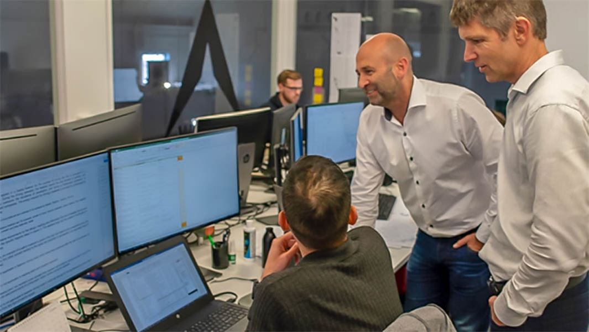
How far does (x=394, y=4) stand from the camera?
501 centimetres

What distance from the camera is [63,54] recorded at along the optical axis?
344cm

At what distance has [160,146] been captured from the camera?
184 cm

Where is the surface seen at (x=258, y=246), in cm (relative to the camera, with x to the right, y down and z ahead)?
(-15, 33, 236)

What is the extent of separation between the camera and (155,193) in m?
1.84

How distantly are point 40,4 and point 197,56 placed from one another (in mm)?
1461

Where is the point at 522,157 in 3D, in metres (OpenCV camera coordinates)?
(0.60, -0.02, 1.52)

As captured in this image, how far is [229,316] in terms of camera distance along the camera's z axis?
173 cm

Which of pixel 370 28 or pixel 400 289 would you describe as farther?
pixel 370 28

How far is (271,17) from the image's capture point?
208 inches

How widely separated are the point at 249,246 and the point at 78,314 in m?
0.70

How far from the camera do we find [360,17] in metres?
5.11

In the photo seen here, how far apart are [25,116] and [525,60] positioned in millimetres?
3054

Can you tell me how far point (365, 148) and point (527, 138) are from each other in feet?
3.11

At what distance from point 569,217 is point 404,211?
157cm

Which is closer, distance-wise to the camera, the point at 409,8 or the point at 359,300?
the point at 359,300

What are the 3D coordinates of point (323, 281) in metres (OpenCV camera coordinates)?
(0.06, 0.25, 1.27)

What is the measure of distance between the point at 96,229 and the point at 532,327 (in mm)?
1266

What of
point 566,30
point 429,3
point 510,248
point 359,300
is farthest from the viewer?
point 429,3

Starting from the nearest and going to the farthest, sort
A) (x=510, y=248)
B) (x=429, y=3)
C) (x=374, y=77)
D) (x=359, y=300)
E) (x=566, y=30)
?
(x=359, y=300) < (x=510, y=248) < (x=374, y=77) < (x=566, y=30) < (x=429, y=3)

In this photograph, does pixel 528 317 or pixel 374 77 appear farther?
pixel 374 77

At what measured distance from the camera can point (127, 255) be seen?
5.65ft

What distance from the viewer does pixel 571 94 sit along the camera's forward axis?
143cm
